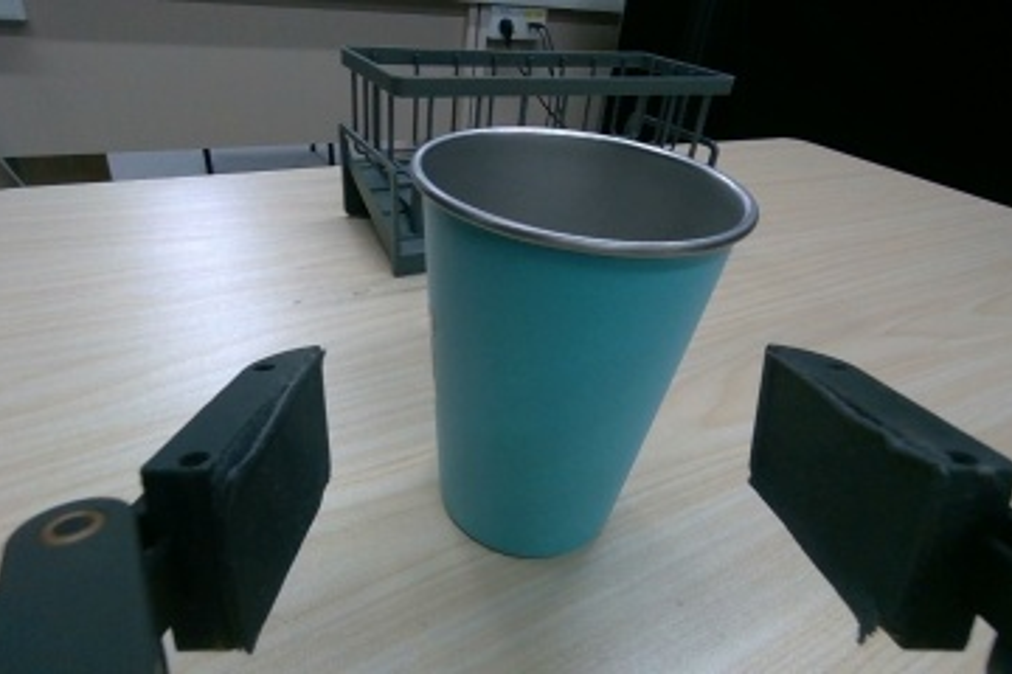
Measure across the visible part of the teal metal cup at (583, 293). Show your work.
Physical size ≈ 12.6 cm
Endpoints: (583, 133), (583, 543)
Size in the image = 543 - 133 = 410 px
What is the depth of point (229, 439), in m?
0.07
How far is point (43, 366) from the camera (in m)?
0.24
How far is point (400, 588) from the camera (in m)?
0.18
